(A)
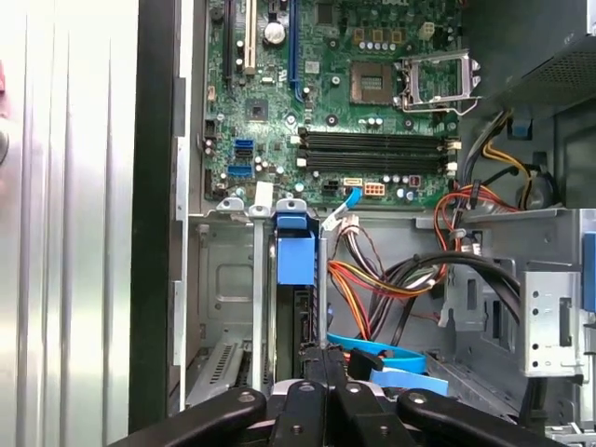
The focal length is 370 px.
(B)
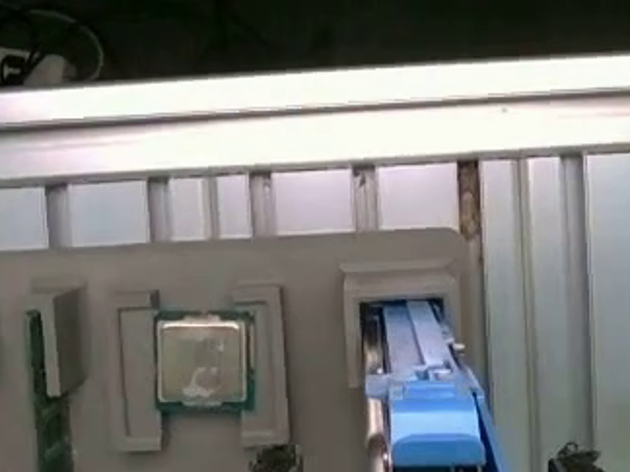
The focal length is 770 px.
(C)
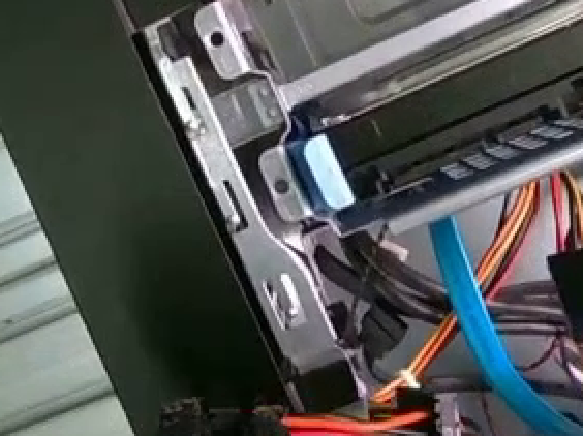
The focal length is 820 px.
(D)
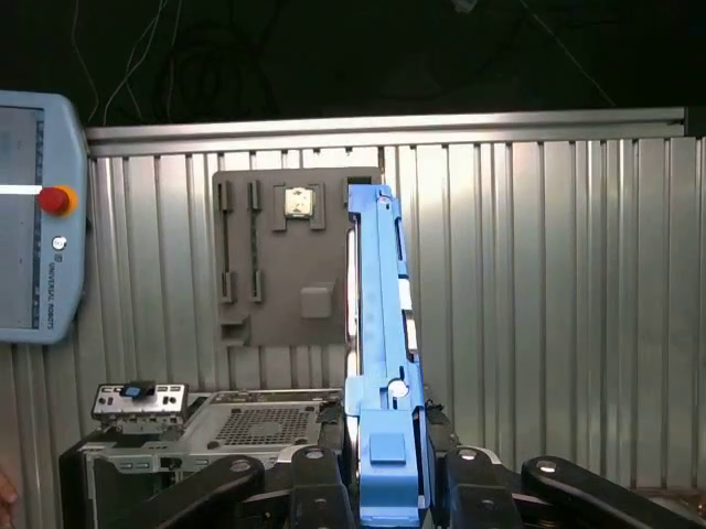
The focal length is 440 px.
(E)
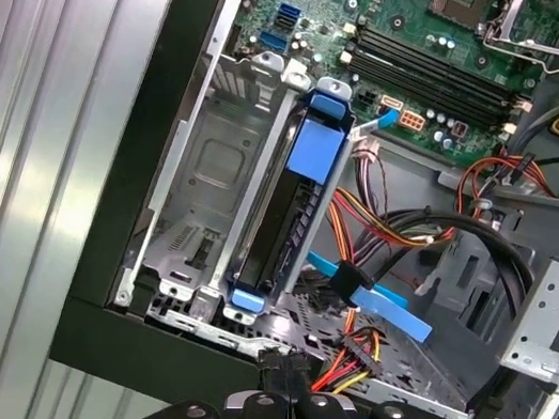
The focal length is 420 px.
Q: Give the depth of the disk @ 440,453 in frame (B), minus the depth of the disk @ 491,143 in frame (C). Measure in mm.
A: -53
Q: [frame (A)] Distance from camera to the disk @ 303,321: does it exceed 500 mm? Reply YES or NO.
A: NO
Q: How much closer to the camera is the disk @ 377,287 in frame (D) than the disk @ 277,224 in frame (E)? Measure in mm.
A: 40
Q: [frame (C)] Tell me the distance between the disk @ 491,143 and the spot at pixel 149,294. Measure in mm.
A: 83
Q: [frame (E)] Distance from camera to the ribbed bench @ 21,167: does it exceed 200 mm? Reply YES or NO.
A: YES
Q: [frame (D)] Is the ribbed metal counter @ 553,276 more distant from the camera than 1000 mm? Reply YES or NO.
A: NO
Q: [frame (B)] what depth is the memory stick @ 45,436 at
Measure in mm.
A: 282
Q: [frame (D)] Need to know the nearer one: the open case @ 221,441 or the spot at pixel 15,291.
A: open case @ 221,441
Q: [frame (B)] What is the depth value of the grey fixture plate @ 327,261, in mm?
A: 292
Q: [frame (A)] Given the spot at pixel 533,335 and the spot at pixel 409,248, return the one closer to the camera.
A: spot at pixel 533,335
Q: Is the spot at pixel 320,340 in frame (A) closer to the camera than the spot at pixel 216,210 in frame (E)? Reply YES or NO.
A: YES
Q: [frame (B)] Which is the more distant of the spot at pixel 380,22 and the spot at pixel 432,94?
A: spot at pixel 380,22
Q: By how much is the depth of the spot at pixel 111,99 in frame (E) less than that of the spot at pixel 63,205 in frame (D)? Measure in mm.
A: 143
